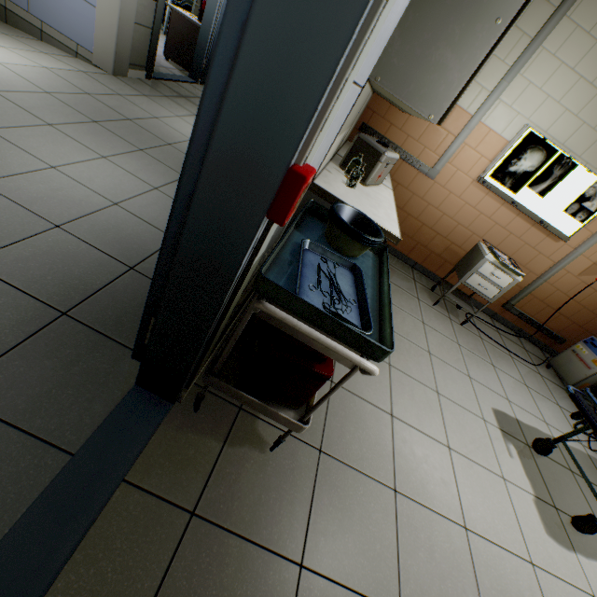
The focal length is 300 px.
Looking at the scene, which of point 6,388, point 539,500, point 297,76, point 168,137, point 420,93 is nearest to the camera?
point 297,76

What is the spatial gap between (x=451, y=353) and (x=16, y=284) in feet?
11.7

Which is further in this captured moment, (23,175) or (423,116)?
(23,175)

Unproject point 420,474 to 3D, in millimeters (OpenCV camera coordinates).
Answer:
(759, 1096, 1860)

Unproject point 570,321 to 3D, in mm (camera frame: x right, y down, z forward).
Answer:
(4042, 340, 4438)

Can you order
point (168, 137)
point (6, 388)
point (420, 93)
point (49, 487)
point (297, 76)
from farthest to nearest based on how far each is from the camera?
point (168, 137) > point (420, 93) > point (6, 388) > point (49, 487) > point (297, 76)

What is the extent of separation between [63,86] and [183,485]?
4123 mm

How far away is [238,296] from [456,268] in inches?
140

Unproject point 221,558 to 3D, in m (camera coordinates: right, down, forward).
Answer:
(-0.29, 0.98, 1.13)

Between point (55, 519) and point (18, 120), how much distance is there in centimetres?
294

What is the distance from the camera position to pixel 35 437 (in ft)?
3.65

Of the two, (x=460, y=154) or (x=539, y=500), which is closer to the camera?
(x=539, y=500)

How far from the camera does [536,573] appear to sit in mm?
1767

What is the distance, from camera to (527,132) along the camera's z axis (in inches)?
130

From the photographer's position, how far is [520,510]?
81.1 inches

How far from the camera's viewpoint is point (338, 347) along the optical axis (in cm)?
89

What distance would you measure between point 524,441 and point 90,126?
4.99m

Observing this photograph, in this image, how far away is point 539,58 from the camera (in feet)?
9.98

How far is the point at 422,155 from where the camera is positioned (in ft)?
12.2

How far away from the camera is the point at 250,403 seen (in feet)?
4.30

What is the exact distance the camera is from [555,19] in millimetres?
2844

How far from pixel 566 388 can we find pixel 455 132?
2925 millimetres

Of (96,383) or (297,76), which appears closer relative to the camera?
(297,76)
